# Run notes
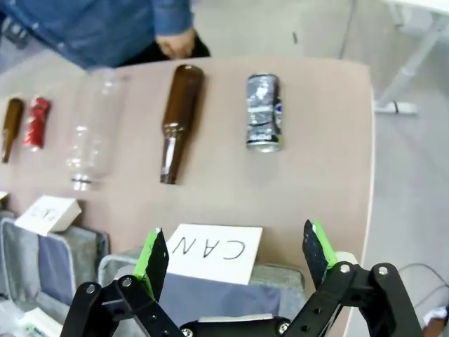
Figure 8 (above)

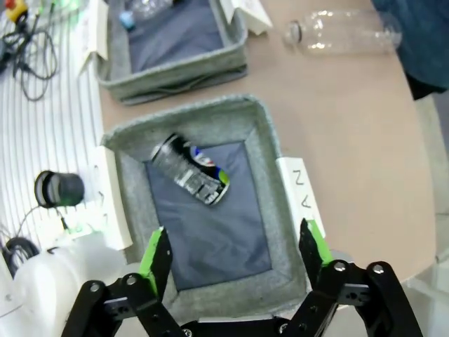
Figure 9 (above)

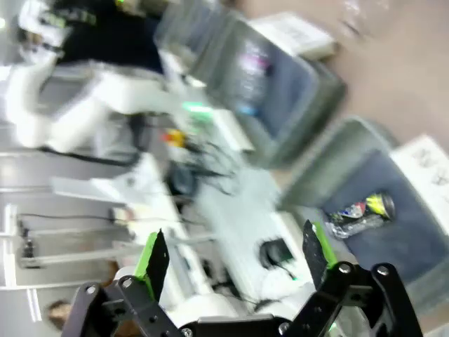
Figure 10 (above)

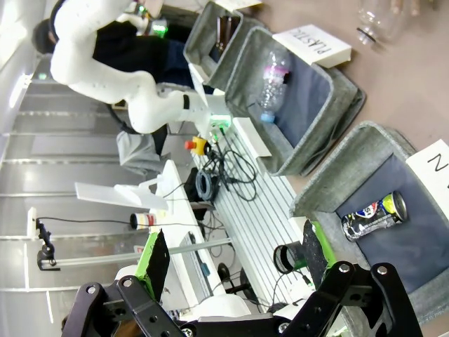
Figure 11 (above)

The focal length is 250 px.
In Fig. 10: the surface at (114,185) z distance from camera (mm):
1108
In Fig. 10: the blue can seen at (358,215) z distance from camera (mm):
360
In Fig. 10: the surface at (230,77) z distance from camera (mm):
612
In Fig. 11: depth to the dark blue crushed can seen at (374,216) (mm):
351
